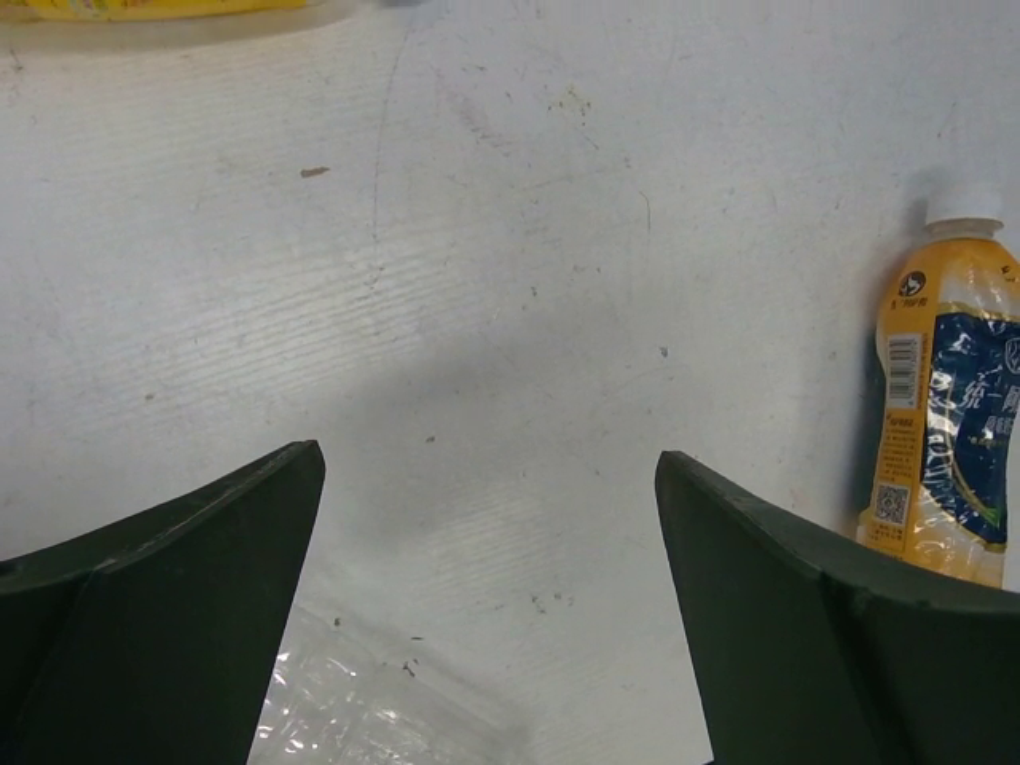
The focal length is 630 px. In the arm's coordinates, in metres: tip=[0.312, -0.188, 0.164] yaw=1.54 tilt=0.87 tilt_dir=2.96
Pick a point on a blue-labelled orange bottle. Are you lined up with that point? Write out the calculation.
Blue-labelled orange bottle: pixel (944, 432)
Going straight down, the gripper lands at: (444, 415)
Gap right in the picture ≈ 0.223 m
Gap up in the picture ≈ -0.004 m
Picture right, in the arm's axes = (cos(yaw), sin(yaw)) = (cos(1.54), sin(1.54)) = (0.031, 1.000)
Picture up, in the arm's axes = (-sin(yaw), cos(yaw)) = (-1.000, 0.031)
Move = gap right × picture right + gap up × picture up = 0.223 × (0.031, 1.000) + (-0.004) × (-1.000, 0.031) = (0.011, 0.223) m
New position = tip + move = (0.312, -0.188) + (0.011, 0.223) = (0.323, 0.035) m
Distance to move = √(0.011² + 0.223²) = 0.223 m
Lined up (within 0.02 m)? 0.223 ≥ 0.02, so no
